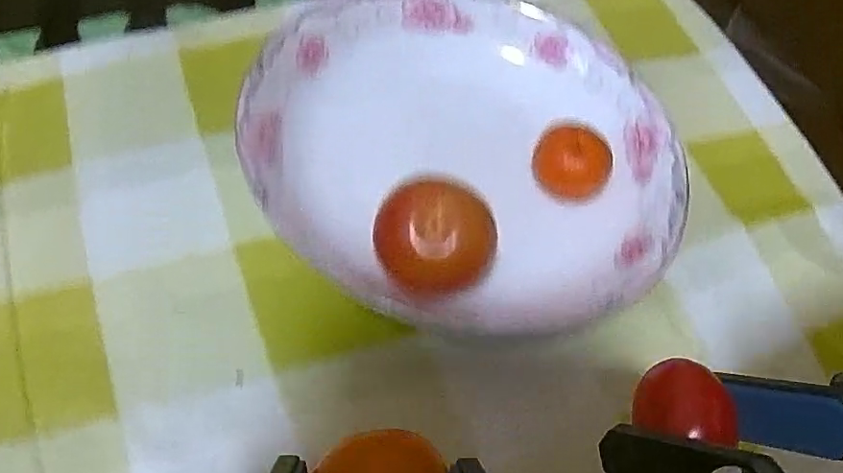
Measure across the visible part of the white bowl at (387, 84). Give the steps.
Real size ≈ 17.9 cm
Edges: (244, 83), (681, 237)
Size in the image = √((681 − 244)² + (237 − 83)²) = 463 px
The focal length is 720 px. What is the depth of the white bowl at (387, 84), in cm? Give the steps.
Depth = focal length × real size ÷ size in the image = 720 × 17.9 ÷ 463 = 27.8 cm
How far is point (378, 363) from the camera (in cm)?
25.5
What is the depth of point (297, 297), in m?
0.264
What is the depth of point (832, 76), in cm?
66.9
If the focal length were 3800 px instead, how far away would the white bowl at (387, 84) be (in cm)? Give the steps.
Depth = focal length × real size ÷ size in the image = 3800 × 17.9 ÷ 463 = 146.9 cm
